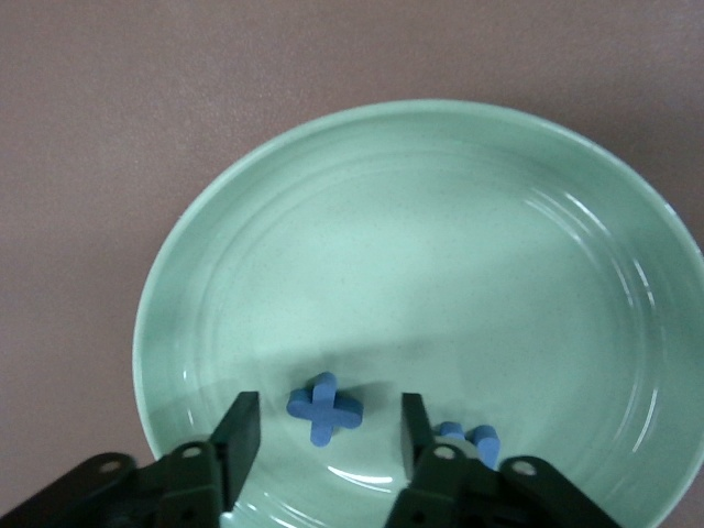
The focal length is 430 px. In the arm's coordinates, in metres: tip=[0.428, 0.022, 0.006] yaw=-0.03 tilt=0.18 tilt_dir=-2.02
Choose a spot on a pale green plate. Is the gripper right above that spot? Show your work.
Pale green plate: at (455, 252)
Spot straight below the gripper: (330, 422)
Offset right in the picture ≈ 0.047 m
Offset up in the picture ≈ 0.067 m
Picture right, in the arm's axes = (cos(yaw), sin(yaw)) = (cos(-0.03), sin(-0.03)) = (1.000, -0.030)
Picture up, in the arm's axes = (-sin(yaw), cos(yaw)) = (0.030, 1.000)
Move = offset right × picture right + offset up × picture up = 0.047 × (1.000, -0.030) + 0.067 × (0.030, 1.000) = (0.049, 0.066) m
Goal = tip + move = (0.428, 0.022) + (0.049, 0.066) = (0.477, 0.088) m
Distance to move = √(0.049² + 0.066²) = 0.082 m
Lined up (within 0.02 m)? 0.082 ≥ 0.02, so no
